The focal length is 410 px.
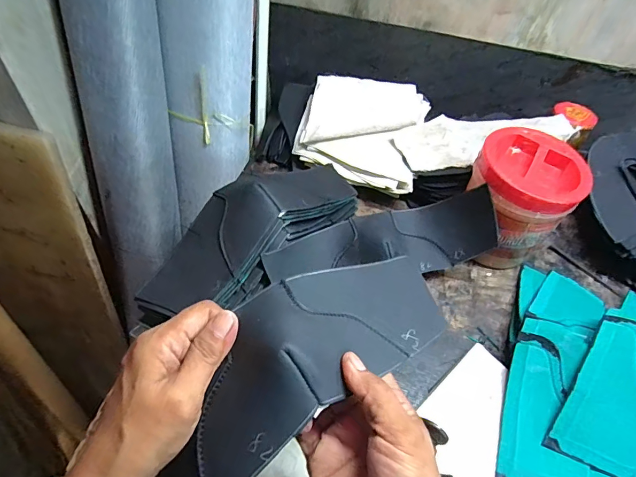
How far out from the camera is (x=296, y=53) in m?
0.727

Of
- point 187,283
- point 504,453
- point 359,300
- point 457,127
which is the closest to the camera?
point 359,300

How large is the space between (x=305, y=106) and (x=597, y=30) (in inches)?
16.96

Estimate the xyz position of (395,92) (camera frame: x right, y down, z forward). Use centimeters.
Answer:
(12.3, -23.3, 64.7)

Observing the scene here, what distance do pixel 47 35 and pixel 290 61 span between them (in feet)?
1.285

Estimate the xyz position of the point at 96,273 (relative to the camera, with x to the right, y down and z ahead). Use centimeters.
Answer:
(-33.6, 5.3, 61.5)

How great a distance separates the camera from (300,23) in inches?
27.31

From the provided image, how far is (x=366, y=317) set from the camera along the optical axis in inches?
11.57

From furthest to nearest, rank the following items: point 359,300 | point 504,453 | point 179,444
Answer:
1. point 504,453
2. point 359,300
3. point 179,444

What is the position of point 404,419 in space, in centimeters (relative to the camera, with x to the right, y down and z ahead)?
(4.8, 10.1, 22.6)

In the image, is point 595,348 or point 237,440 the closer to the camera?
point 237,440

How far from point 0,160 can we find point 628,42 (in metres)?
0.857

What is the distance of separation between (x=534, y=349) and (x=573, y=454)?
9.3 centimetres

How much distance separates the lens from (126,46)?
461mm

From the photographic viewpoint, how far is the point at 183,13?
0.485 metres

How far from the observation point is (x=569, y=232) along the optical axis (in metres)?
0.586

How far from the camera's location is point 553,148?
18.85 inches

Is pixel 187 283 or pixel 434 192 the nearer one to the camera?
pixel 187 283

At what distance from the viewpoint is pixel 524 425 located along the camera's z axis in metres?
0.380

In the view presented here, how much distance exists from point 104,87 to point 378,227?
0.363 metres

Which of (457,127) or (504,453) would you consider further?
(457,127)

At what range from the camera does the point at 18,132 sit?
0.476m

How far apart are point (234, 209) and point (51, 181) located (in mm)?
254
